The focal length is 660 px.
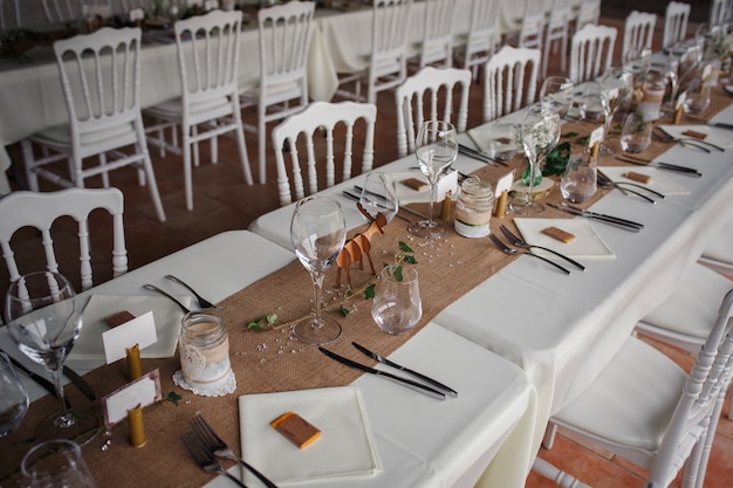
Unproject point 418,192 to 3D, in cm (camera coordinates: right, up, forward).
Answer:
(14, 14, 176)

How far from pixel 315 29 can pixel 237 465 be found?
330 centimetres

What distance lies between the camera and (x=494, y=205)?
1.69m

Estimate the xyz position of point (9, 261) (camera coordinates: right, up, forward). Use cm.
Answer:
(-77, -4, 143)

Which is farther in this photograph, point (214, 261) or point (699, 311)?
point (699, 311)

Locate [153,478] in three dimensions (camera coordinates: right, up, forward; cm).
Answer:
(-29, -32, 90)

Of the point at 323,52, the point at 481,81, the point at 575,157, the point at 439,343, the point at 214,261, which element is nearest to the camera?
the point at 439,343

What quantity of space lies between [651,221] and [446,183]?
0.52 meters

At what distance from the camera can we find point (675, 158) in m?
2.09

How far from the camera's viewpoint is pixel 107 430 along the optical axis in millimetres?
973

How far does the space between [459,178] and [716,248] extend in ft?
3.23

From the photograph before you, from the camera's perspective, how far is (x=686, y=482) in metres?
1.73

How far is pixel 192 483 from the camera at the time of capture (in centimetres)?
90

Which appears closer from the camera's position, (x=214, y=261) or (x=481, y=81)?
(x=214, y=261)

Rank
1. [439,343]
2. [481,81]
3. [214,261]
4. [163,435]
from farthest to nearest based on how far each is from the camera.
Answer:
[481,81]
[214,261]
[439,343]
[163,435]

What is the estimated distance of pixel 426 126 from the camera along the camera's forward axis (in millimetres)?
1621

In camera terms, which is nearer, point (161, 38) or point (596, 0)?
point (161, 38)

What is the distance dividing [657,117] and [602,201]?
86 cm

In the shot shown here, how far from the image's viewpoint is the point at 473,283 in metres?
1.36

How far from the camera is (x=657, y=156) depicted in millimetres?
2105

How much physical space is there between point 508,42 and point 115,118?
12.1 ft

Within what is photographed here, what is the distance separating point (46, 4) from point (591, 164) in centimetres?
385

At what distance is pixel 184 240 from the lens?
3012mm
